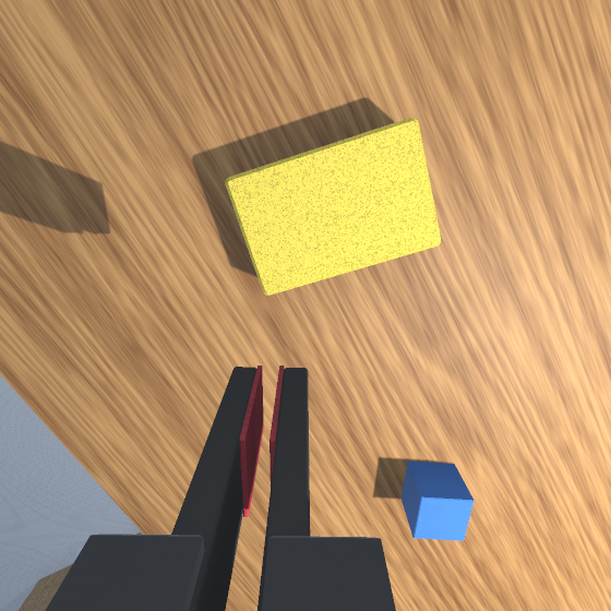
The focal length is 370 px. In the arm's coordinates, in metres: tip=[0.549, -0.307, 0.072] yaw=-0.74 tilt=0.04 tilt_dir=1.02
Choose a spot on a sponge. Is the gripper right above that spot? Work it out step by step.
Sponge: pixel (337, 207)
Spot straight below the gripper: (290, 292)
Gap right in the picture: about 0.027 m
Gap up in the picture: about 0.056 m
Picture right, in the arm's axes = (cos(yaw), sin(yaw)) = (cos(-0.74), sin(-0.74)) = (0.738, -0.674)
Picture up, in the arm's axes = (-sin(yaw), cos(yaw)) = (0.674, 0.738)
Move = gap right * picture right + gap up * picture up = 0.027 * (0.738, -0.674) + 0.056 * (0.674, 0.738) = (0.058, 0.023) m
Goal = tip + move = (0.549, -0.307) + (0.058, 0.023) = (0.607, -0.284) m
Distance to move = sqrt(0.058^2 + 0.023^2) = 0.062 m
Lined up (within 0.02 m)? 0.062 >= 0.02, so no
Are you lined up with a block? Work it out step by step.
Block: pixel (435, 501)
Spot straight below the gripper: (290, 292)
Gap right in the picture: about 0.103 m
Gap up in the picture: about -0.138 m
Picture right, in the arm's axes = (cos(yaw), sin(yaw)) = (cos(-0.74), sin(-0.74)) = (0.738, -0.674)
Picture up, in the arm's axes = (-sin(yaw), cos(yaw)) = (0.674, 0.738)
Move = gap right * picture right + gap up * picture up = 0.103 * (0.738, -0.674) + (-0.138) * (0.674, 0.738) = (-0.017, -0.171) m
Goal = tip + move = (0.549, -0.307) + (-0.017, -0.171) = (0.532, -0.478) m
Distance to move = sqrt((-0.017)^2 + (-0.171)^2) = 0.172 m
Lined up (within 0.02 m)? 0.172 >= 0.02, so no
